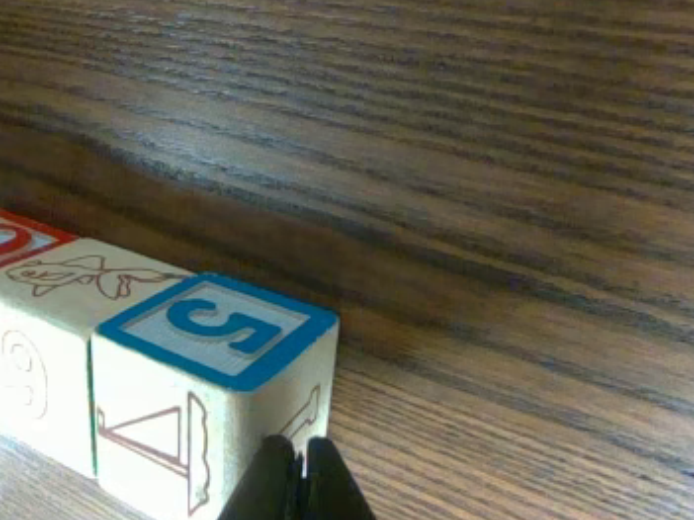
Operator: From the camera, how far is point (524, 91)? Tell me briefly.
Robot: From the viewpoint of this photo, point (524, 91) is 8.6 cm away.
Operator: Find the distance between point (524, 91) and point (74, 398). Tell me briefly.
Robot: distance from point (524, 91) to point (74, 398) is roughly 8.2 cm
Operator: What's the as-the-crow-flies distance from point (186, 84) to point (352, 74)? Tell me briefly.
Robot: Measured in 3D, the distance from point (186, 84) to point (352, 74) is 3.2 cm.
